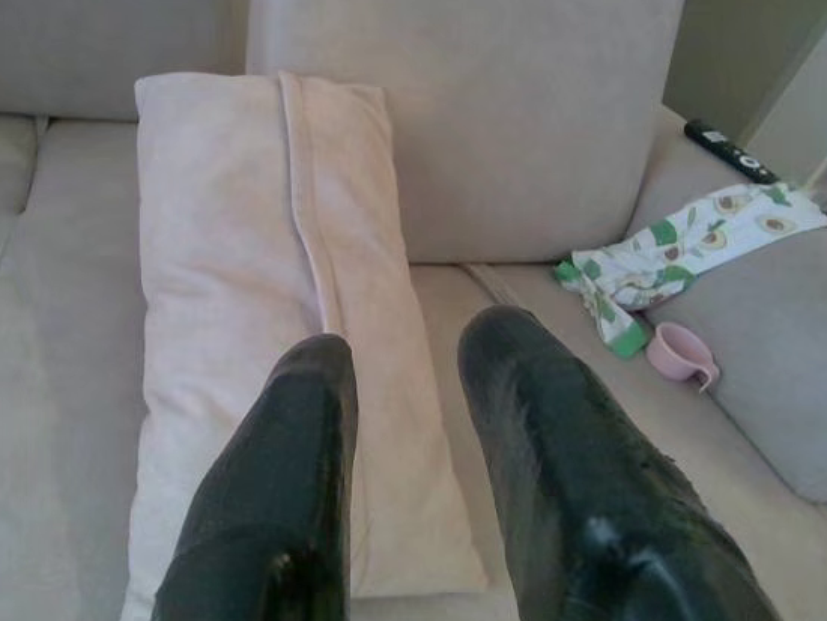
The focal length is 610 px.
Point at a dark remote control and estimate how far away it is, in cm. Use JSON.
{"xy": [730, 149], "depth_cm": 92.5}
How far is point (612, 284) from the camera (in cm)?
86.4
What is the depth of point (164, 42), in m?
0.921
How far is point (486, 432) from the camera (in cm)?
8.9
